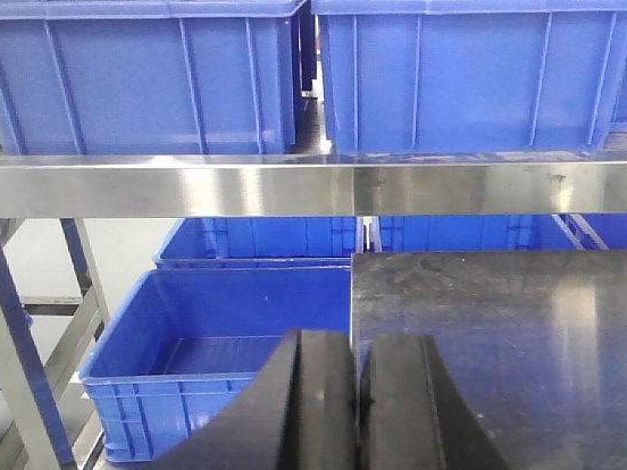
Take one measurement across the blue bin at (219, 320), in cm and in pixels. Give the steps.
Physical size ≈ 43.8 cm
Endpoints: (96, 402), (298, 268)
Size in the image = √((298 - 96)² + (402 - 268)²) = 242 px
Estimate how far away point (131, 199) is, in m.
0.601
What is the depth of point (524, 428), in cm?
39.2
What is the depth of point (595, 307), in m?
0.522
